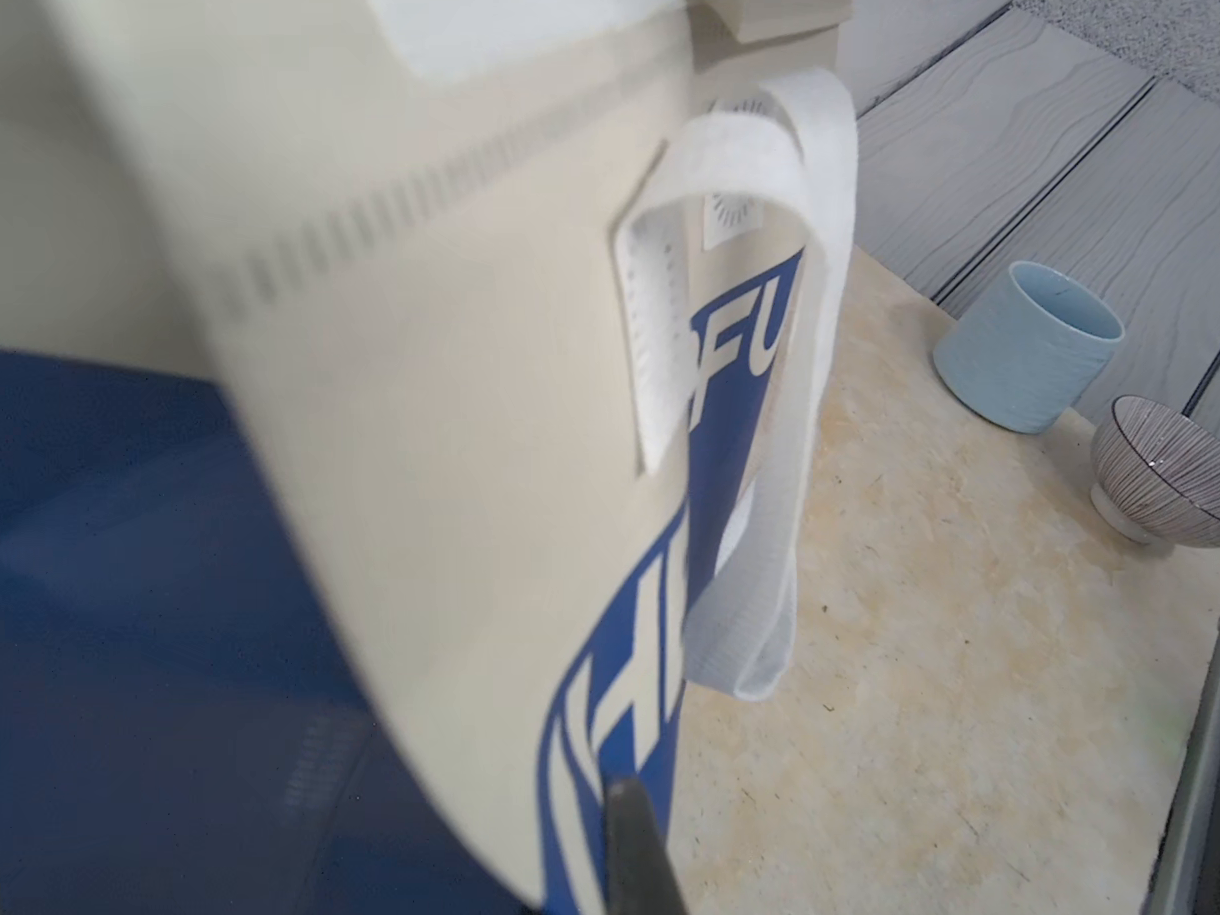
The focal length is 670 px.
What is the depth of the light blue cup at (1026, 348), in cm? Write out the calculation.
Actual span: about 12.3 cm
Edges: (974, 409), (1081, 286)
Span in pixels = sqrt((1081 - 974)^2 + (409 - 286)^2) = 163 px
Depth = focal length * actual span / span in pixels = 670 * 12.3 / 163 = 50.6 cm
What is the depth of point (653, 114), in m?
0.074
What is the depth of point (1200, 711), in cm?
38.3
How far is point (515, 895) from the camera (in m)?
0.062
